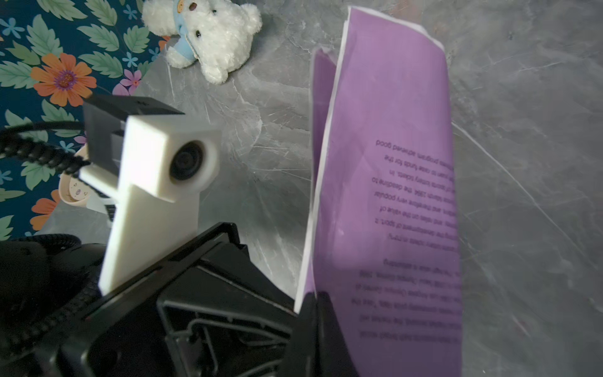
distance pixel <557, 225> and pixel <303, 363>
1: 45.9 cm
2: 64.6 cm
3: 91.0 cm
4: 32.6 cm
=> 4
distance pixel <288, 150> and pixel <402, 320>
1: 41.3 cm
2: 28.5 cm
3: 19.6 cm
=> 2
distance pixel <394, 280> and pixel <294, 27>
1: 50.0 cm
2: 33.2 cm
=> 1
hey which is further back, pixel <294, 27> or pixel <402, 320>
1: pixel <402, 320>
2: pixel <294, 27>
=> 2
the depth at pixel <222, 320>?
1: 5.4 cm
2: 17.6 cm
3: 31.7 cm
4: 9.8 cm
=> 4
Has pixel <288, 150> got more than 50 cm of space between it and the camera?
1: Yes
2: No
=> 2
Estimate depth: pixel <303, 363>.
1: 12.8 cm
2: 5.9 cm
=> 2
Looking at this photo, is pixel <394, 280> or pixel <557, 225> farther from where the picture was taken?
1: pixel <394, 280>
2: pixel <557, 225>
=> 2
